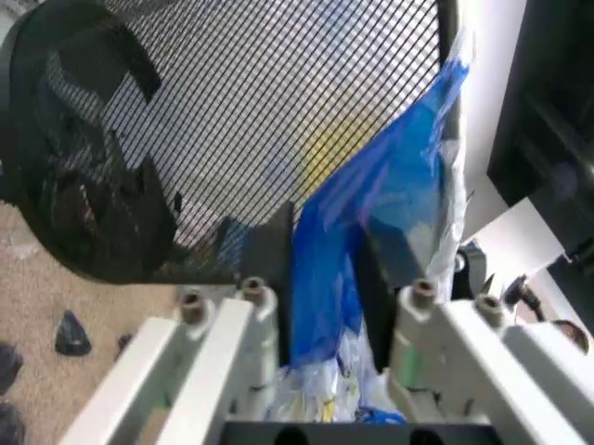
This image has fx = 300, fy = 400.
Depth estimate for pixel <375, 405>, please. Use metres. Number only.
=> 0.92
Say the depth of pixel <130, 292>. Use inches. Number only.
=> 24
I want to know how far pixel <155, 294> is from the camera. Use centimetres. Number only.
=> 68
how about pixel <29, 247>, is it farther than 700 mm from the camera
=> no
